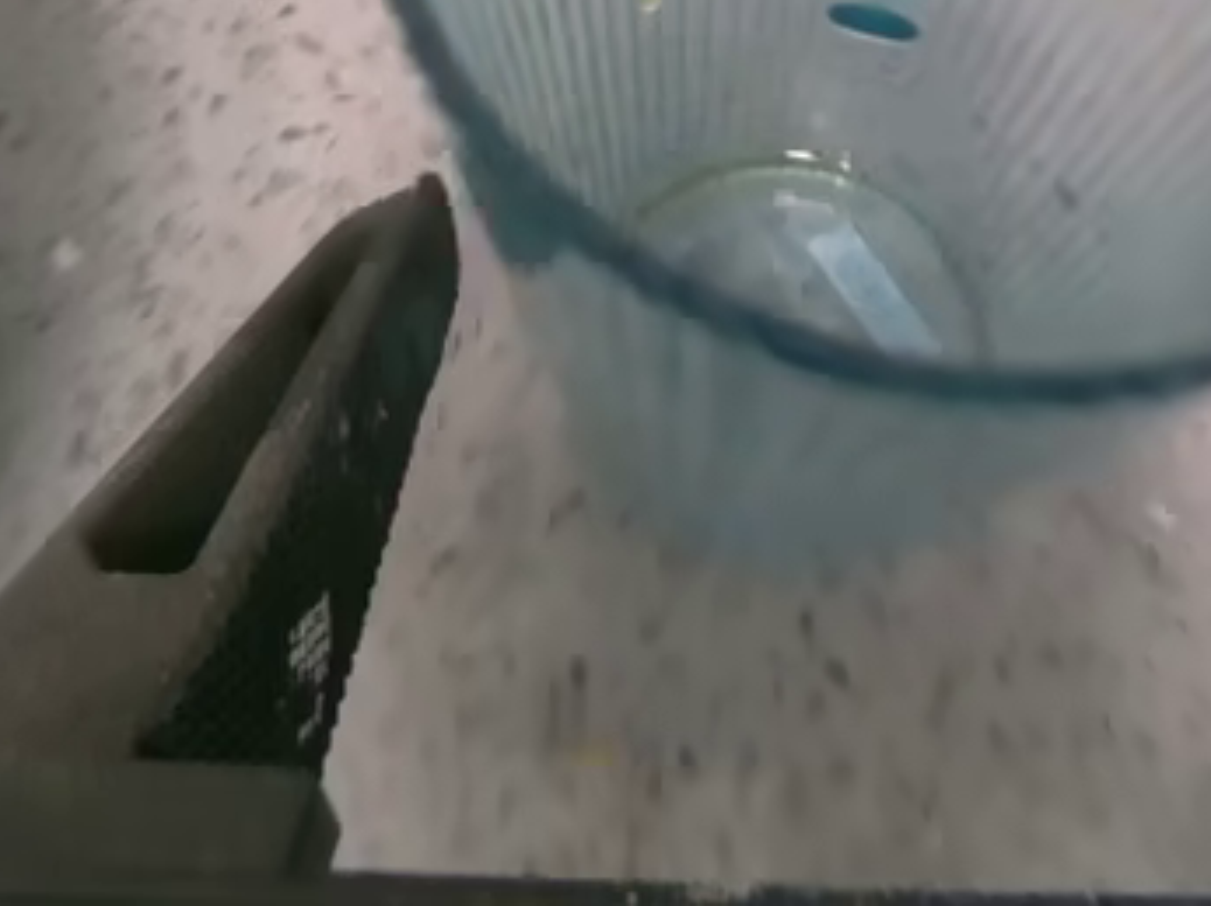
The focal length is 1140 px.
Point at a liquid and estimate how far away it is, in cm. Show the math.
Position in the image: (778, 229)
Endpoints: (679, 185), (978, 316)
Span in pixels = sqrt((978 - 679)**2 + (316 - 185)**2) = 326 px
Physical span ~ 5.1 cm
Distance = focal length * physical span / span in pixels = 1140 * 5.1 / 326 = 17.8 cm
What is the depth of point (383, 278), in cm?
10.3
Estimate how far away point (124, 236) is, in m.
0.17
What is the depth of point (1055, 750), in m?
0.16
